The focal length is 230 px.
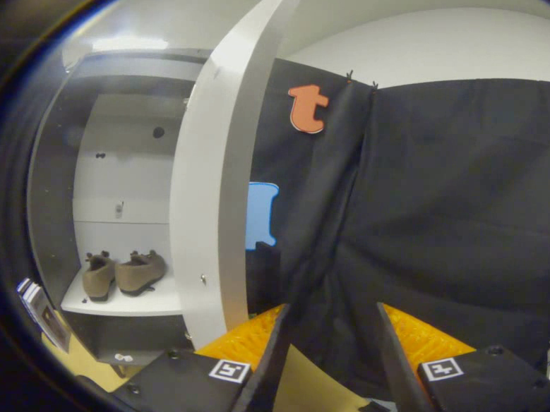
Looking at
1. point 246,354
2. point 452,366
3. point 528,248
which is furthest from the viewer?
point 528,248

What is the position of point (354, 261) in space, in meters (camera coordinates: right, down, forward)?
(0.344, 0.283, 0.950)

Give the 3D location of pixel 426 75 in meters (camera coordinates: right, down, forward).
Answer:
(0.627, -0.718, 0.726)

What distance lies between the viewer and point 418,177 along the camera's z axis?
73.3 cm

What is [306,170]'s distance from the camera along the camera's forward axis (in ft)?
3.20

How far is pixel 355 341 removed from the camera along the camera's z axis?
0.94 m

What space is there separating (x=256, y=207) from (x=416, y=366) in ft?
2.95

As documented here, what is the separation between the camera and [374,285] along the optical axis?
860 millimetres

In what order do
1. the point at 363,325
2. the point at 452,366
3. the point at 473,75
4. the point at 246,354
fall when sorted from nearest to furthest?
the point at 452,366, the point at 246,354, the point at 473,75, the point at 363,325

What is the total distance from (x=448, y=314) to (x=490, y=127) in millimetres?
823

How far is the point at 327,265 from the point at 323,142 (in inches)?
25.91

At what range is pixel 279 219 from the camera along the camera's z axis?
3.192 feet

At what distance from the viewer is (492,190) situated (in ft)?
1.65

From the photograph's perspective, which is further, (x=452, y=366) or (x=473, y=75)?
(x=473, y=75)

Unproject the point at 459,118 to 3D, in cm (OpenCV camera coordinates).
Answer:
(64.5, -39.5, 59.5)

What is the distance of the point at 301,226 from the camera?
0.97m

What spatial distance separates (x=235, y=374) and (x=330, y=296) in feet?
3.77

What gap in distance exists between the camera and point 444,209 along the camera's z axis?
2.105 feet

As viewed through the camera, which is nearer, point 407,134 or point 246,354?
point 246,354

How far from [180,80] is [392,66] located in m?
1.02

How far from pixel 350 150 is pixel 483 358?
1.00 meters

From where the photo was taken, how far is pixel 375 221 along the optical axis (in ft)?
2.85

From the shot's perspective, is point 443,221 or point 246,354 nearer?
point 246,354
